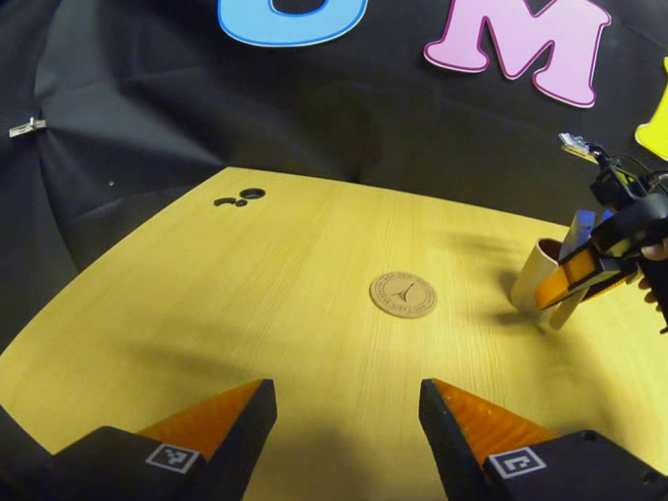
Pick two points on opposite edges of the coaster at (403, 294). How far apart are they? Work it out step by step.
True span ≈ 9.1 cm
Edges: (369, 295), (436, 295)
Span in pixels = 436 - 369 = 67 px
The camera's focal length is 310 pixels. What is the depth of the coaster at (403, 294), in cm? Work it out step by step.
Depth = focal length × true span / span in pixels = 310 × 9.1 / 67 = 42.1 cm
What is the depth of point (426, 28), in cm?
41.2
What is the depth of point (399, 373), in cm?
29.3
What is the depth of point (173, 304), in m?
0.33
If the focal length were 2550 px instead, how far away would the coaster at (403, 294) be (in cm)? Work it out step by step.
Depth = focal length × true span / span in pixels = 2550 × 9.1 / 67 = 346.3 cm
